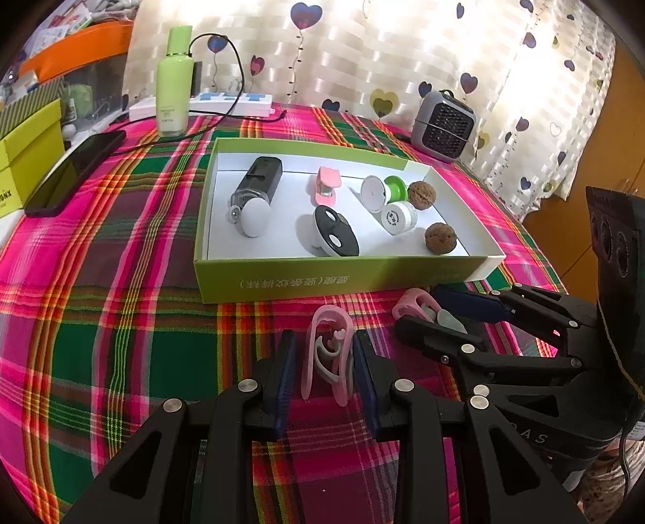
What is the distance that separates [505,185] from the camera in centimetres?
74.9

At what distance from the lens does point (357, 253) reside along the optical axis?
16.8cm

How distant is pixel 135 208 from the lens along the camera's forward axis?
16.1 cm

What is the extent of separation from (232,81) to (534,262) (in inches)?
26.25

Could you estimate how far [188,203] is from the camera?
0.178 meters

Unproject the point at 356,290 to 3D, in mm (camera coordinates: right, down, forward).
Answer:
(21, 18, 154)

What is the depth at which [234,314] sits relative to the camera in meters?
0.128

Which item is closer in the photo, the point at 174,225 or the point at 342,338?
the point at 342,338

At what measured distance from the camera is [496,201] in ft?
1.298

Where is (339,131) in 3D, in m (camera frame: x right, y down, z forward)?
(0.028, -0.221, 0.383)

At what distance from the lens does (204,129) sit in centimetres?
27.5

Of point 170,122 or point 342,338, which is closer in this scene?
point 342,338

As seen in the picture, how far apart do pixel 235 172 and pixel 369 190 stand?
0.412ft

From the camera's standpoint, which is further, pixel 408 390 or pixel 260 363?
pixel 260 363

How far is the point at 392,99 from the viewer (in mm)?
502

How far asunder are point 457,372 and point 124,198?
27.1 cm
